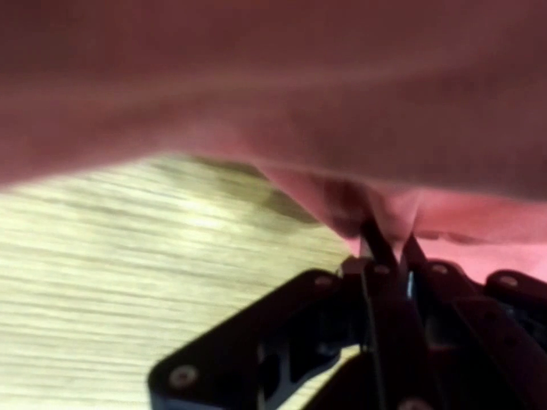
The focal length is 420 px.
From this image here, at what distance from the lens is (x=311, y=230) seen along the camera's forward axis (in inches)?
6.31

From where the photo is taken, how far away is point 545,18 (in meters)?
0.11

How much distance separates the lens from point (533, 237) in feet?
0.50

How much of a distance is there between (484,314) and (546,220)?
0.256 ft

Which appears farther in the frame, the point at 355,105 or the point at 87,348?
the point at 87,348

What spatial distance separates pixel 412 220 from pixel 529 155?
0.147 feet

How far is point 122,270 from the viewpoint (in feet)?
0.55

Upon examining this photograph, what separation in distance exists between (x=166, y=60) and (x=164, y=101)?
1.2 cm

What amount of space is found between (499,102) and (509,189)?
3.2 centimetres

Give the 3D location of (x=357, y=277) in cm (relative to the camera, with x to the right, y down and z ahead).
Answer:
(2.6, 2.2, 12.8)

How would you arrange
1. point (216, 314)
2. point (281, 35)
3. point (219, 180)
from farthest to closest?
point (216, 314), point (219, 180), point (281, 35)

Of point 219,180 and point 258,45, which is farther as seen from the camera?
point 219,180

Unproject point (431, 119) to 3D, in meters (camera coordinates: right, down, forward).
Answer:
(0.050, -0.027, 0.130)

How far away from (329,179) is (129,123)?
0.212ft

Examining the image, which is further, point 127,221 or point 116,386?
point 116,386

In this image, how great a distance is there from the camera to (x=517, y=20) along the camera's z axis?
0.11 m

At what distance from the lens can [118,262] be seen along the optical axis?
165 millimetres

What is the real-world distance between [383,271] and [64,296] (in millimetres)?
128

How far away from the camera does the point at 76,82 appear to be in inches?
4.66

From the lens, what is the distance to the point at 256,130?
131mm

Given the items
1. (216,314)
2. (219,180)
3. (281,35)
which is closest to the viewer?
(281,35)

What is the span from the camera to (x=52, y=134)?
0.13m

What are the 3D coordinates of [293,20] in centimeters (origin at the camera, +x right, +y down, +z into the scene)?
(0.5, -4.9, 11.1)
